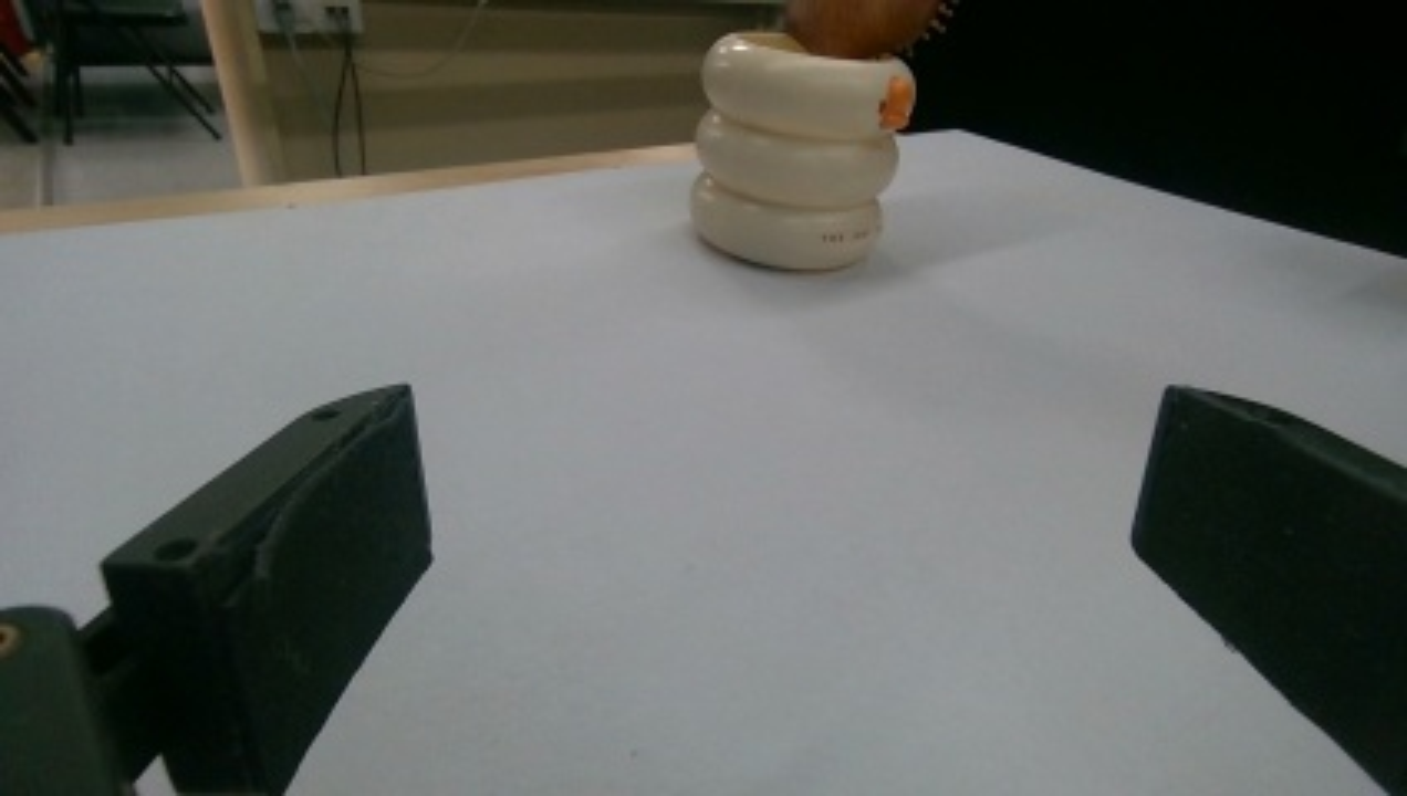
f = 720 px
Prompt: The holder @ (798, 150) — how wide is it in reality in millimetres? No need to be exact.
Response: About 97 mm.

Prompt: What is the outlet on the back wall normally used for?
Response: It is normally used to plug in cables and supply electrical power to devices.

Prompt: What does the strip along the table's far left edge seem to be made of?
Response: Light-coloured wood

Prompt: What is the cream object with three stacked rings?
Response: It is a glossy cream container, like a cup or holder, with a brown object in it.

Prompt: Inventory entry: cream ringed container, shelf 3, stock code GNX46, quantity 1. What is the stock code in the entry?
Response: The stock code is GNX46.

